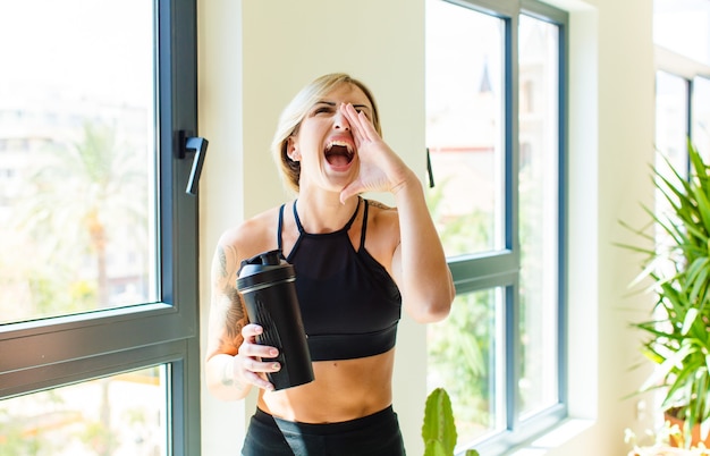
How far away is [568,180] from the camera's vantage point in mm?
3918

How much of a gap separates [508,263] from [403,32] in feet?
4.07

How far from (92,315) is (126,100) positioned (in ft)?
1.70

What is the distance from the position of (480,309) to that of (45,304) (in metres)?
1.95

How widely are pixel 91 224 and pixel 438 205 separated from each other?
1.52m

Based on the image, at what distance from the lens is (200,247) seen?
2.08m

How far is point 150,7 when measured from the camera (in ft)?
6.63

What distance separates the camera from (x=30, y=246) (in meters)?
1.76

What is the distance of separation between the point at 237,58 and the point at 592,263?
239 cm

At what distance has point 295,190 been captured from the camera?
5.68 ft

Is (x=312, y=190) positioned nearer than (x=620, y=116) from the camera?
Yes

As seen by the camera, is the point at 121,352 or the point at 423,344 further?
the point at 423,344

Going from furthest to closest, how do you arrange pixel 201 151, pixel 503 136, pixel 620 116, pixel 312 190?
1. pixel 620 116
2. pixel 503 136
3. pixel 201 151
4. pixel 312 190

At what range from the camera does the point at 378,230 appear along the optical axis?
1.65 m

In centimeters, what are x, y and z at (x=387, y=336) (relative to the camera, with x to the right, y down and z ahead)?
(6, 21, 164)

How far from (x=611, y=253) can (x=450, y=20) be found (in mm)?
1537

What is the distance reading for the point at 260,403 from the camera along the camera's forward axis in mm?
1687

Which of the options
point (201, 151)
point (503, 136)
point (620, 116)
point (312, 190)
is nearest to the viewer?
point (312, 190)

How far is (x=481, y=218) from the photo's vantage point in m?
3.38

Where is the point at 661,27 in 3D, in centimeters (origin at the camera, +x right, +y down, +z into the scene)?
(194, -127, 527)

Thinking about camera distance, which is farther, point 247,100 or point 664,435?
point 664,435

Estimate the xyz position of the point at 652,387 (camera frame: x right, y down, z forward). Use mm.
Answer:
(1333, 714, 3727)

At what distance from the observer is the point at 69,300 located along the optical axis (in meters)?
1.84
